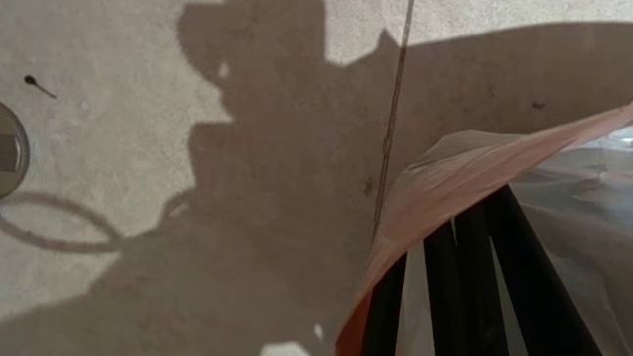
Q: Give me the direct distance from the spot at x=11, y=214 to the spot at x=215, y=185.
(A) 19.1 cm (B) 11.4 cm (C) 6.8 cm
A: B
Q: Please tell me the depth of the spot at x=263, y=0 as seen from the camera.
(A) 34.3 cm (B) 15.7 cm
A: A
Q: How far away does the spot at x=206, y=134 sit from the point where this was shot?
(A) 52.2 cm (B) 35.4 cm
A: B
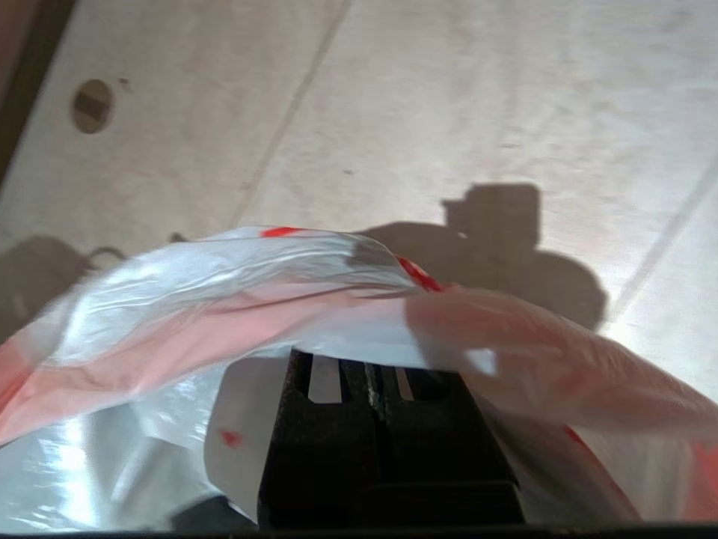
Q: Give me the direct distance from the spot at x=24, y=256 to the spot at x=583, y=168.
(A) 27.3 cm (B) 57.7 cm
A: B
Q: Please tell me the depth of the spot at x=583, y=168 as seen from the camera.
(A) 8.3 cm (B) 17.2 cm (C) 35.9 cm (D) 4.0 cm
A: C
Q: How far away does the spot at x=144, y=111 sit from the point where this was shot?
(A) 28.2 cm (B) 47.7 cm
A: B
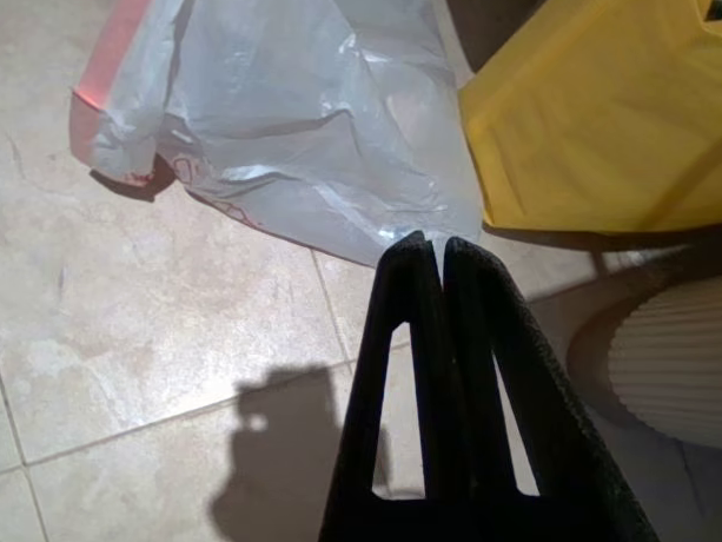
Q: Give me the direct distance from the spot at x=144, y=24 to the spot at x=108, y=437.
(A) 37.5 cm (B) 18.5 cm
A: A
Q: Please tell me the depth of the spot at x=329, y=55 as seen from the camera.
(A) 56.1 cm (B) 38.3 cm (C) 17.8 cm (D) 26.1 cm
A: A
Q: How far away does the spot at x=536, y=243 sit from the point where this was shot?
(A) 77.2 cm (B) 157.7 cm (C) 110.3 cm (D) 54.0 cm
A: A
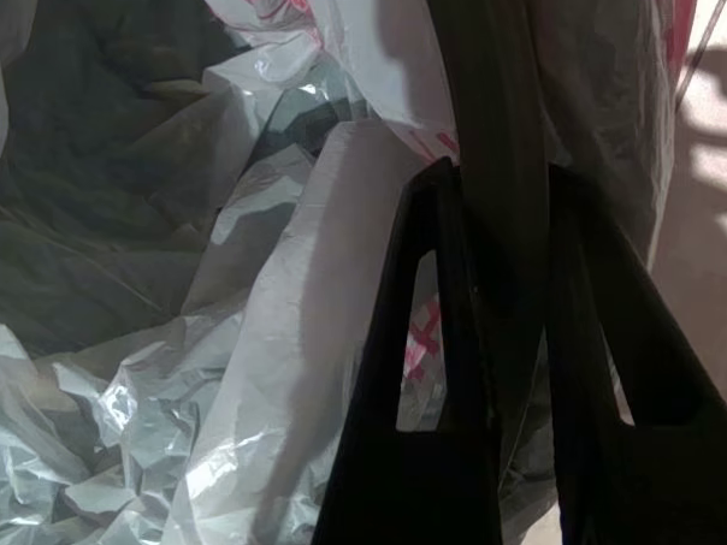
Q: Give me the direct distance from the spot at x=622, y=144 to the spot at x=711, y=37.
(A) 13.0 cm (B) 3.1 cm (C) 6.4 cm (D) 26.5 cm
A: D
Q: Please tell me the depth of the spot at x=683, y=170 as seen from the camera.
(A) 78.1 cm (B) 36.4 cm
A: B
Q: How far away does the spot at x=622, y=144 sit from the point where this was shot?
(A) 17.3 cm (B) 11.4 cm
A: B
